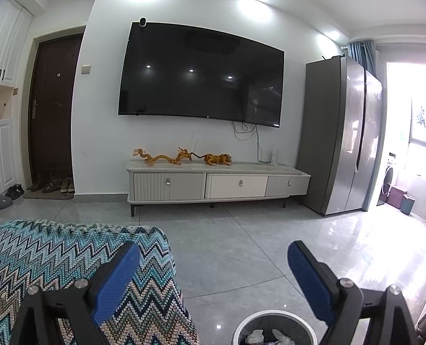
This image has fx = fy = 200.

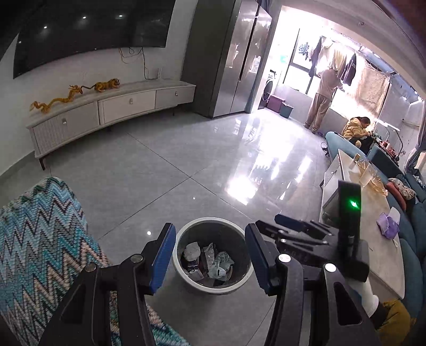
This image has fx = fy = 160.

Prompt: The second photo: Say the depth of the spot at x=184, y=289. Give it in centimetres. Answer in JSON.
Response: {"estimate_cm": 55}

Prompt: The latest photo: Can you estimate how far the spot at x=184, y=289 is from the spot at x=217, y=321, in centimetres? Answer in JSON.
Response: {"estimate_cm": 19}

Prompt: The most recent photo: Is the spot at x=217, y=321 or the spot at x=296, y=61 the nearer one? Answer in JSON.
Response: {"estimate": "spot at x=217, y=321"}

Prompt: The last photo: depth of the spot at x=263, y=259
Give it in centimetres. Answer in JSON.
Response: {"estimate_cm": 9}

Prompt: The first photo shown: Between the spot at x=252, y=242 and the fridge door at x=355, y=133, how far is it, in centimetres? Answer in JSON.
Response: {"estimate_cm": 154}

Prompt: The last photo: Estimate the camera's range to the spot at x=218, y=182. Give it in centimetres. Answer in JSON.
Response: {"estimate_cm": 106}

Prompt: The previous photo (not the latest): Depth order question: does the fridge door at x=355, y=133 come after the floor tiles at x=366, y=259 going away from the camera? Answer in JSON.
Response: {"estimate": true}

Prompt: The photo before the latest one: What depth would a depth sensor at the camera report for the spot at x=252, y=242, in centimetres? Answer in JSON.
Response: {"estimate_cm": 128}

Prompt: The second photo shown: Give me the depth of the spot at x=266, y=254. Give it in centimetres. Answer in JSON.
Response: {"estimate_cm": 9}

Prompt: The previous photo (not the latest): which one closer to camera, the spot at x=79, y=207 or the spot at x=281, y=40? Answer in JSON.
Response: {"estimate": "spot at x=79, y=207"}

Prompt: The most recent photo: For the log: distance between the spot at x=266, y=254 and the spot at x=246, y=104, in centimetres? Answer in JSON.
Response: {"estimate_cm": 261}

